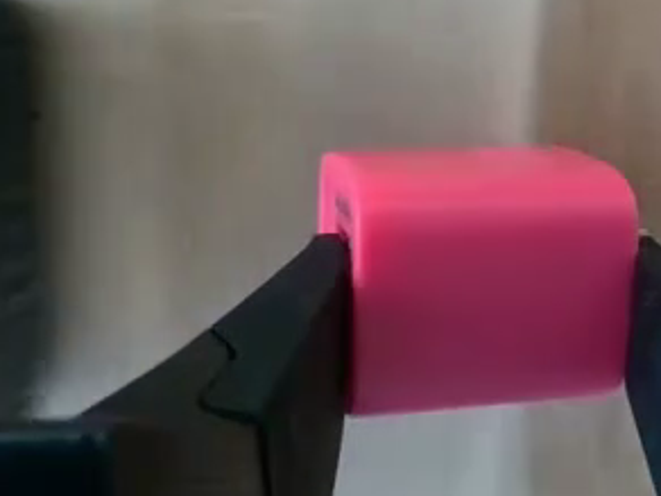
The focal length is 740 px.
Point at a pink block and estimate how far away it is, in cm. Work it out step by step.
Location: (490, 232)
Opposite edges: (353, 283), (629, 275)
Span in pixels = √((629 − 353)² + (283 − 275)²) = 276 px
True span ≈ 3.6 cm
Depth = focal length × true span ÷ span in pixels = 740 × 3.6 ÷ 276 = 9.7 cm
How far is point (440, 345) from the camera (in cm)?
8.8
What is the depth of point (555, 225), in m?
0.089
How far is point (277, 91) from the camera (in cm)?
13.9
